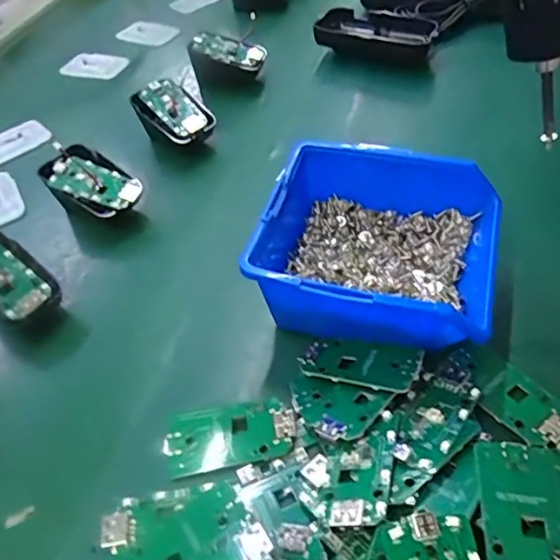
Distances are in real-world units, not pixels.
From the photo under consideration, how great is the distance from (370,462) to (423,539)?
0.04 m

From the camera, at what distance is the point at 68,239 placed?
488 mm

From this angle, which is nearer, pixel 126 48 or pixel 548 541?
pixel 548 541

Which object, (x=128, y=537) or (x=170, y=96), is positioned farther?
(x=170, y=96)

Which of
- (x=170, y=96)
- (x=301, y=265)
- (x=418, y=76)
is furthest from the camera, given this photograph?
(x=418, y=76)

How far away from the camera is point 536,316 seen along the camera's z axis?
308mm

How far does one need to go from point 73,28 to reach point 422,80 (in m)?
0.49

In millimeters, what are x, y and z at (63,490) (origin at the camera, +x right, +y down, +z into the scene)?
(-125, 121, 312)

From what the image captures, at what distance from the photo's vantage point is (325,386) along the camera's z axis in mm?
278

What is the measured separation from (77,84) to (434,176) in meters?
0.42

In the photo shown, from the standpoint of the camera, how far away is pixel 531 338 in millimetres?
296

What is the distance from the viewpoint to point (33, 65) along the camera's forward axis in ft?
2.10

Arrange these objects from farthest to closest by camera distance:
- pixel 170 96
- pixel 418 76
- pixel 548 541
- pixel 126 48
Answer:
1. pixel 126 48
2. pixel 418 76
3. pixel 170 96
4. pixel 548 541

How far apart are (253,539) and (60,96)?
50.5 cm

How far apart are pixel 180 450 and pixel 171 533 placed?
0.133ft

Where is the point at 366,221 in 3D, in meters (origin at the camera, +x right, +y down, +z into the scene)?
(0.054, -0.037, 0.337)

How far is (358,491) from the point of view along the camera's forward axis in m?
0.22

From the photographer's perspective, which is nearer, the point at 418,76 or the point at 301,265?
the point at 301,265

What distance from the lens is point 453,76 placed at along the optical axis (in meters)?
0.49

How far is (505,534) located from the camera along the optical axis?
0.683 feet

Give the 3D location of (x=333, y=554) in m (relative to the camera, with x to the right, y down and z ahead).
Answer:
(0.022, 0.112, 0.222)

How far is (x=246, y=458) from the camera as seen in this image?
0.844 feet
